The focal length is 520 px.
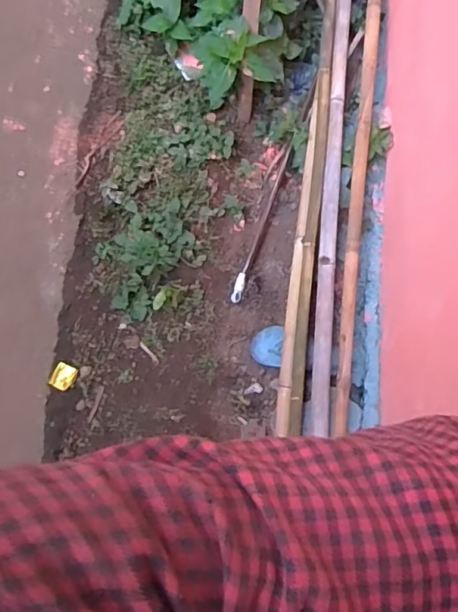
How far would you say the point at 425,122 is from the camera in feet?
3.809

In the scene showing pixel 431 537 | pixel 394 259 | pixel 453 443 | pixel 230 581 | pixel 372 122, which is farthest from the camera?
pixel 372 122

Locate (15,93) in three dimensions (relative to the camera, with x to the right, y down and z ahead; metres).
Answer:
(-0.660, -0.659, 1.576)

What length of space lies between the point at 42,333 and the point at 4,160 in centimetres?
53.9

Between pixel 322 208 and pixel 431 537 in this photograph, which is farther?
pixel 322 208

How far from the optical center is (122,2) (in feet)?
5.470

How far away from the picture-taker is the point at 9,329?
1.449 m

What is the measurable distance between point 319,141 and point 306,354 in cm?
60.5

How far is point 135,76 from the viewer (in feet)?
5.249

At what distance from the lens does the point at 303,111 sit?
1516 mm

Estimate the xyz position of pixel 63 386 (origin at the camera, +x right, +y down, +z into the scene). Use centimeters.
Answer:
(-43.4, 20.8, 139.7)

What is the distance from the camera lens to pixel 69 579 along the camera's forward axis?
0.143 metres

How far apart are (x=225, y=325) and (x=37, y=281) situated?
54.0cm

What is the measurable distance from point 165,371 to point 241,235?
0.436 meters

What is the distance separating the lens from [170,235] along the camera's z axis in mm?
1449

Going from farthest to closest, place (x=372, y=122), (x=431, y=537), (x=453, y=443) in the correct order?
(x=372, y=122) > (x=453, y=443) > (x=431, y=537)

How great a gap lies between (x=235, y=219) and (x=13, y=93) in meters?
0.800

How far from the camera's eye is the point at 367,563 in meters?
0.184

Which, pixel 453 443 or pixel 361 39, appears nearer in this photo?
pixel 453 443

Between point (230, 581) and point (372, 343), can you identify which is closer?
point (230, 581)

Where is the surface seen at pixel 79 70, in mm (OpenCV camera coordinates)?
(-473, -749, 1604)

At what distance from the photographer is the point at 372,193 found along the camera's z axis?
1434 millimetres

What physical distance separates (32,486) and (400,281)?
1.192 m
